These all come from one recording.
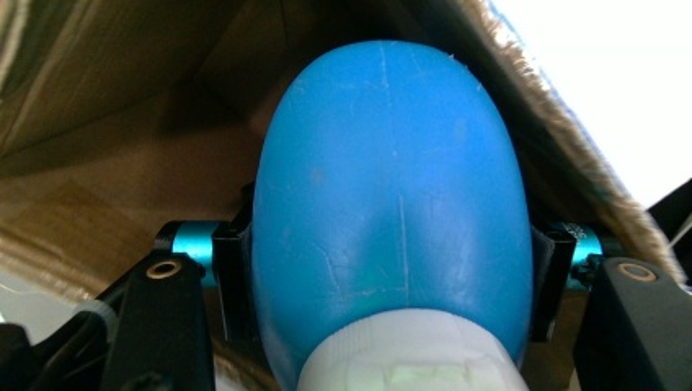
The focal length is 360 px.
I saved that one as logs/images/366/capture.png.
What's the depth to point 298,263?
7.1 cm
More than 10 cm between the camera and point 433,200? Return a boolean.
False
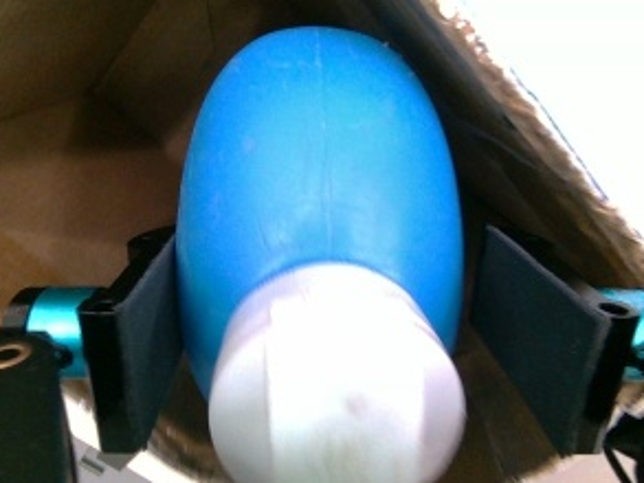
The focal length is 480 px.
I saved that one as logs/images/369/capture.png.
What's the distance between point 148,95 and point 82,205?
10.8 cm
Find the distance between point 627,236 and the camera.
9.0 cm
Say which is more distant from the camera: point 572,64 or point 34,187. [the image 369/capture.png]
Point 572,64
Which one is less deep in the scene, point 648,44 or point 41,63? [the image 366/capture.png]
Point 41,63
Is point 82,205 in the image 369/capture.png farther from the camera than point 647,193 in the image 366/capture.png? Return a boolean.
False
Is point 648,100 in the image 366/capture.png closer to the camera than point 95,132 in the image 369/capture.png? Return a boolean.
False
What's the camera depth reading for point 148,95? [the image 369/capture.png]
23.0 cm
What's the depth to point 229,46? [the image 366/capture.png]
20.5 cm
